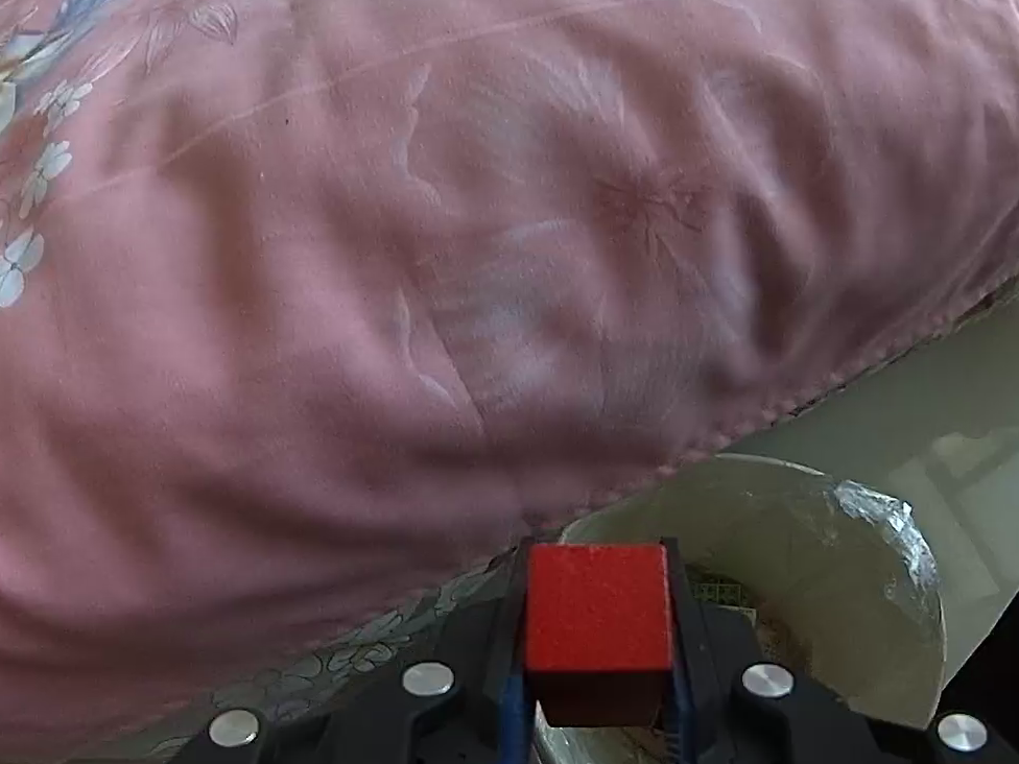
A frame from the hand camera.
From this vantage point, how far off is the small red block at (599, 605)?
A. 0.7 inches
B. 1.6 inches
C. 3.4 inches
C.
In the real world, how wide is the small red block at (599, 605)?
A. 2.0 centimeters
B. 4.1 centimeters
A.
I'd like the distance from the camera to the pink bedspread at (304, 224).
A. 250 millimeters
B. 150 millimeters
B.
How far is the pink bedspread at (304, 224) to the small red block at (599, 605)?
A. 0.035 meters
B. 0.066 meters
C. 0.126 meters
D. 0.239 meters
C.
